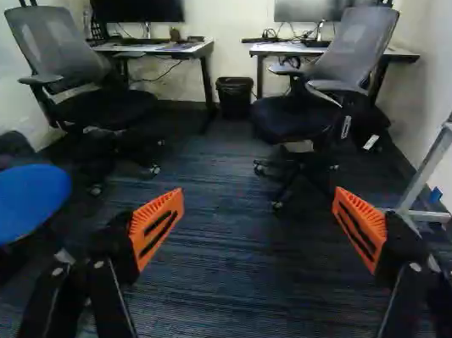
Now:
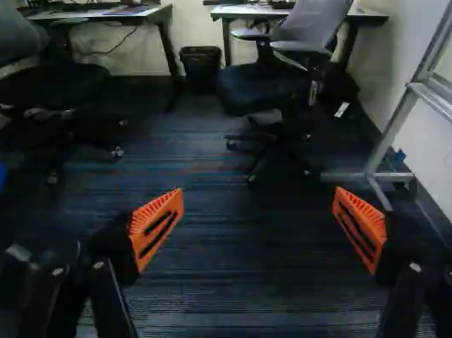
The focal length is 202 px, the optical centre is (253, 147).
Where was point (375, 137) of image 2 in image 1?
[407, 172]
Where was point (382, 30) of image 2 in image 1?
[414, 68]
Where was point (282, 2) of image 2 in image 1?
[314, 41]
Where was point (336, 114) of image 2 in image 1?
[364, 146]
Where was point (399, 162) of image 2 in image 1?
[436, 201]
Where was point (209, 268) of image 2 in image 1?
[234, 294]
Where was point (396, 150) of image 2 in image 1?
[431, 188]
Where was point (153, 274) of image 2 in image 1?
[180, 293]
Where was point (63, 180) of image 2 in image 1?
[105, 191]
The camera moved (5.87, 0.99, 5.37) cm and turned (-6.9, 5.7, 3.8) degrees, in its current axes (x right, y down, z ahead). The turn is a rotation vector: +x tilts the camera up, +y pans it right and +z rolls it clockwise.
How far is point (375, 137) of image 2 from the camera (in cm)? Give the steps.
In image 1: (407, 172)
Lens distortion: small
Corrected for the turn = (407, 172) rotated by (6.9, -5.7, -3.8) degrees = (377, 138)
Shift in x = 377 - 375 = 2 px, too small to triangulate
Depth by eye: about 154.8 cm
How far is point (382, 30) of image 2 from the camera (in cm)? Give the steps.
In image 1: (414, 68)
Lens distortion: small
Corrected for the turn = (414, 68) rotated by (6.9, -5.7, -3.8) degrees = (385, 35)
Shift in y = 35 - 30 = 5 px, too small to triangulate
Depth by eye: about 147.3 cm
